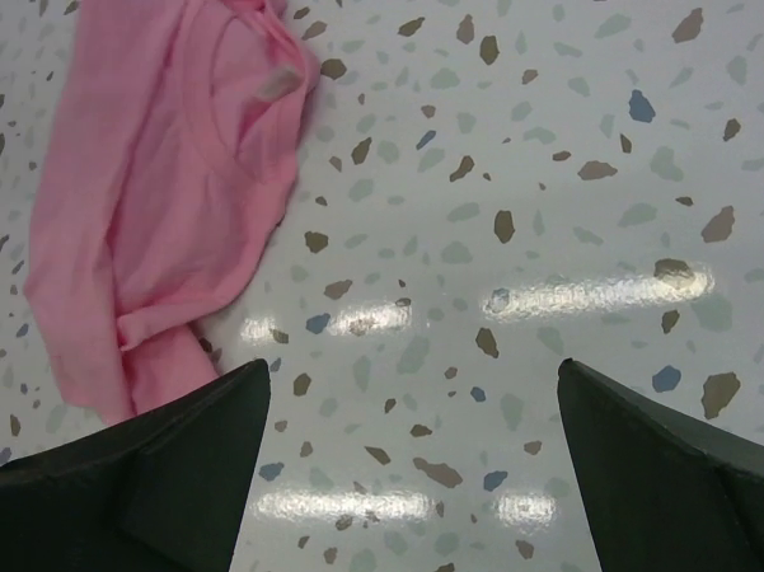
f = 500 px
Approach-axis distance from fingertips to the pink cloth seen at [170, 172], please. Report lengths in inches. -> Roughly 7.8 inches ahead of the tips.
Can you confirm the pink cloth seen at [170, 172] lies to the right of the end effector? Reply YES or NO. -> NO.
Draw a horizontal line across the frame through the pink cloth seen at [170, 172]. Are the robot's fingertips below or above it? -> In the frame, the robot's fingertips are below the pink cloth seen at [170, 172].
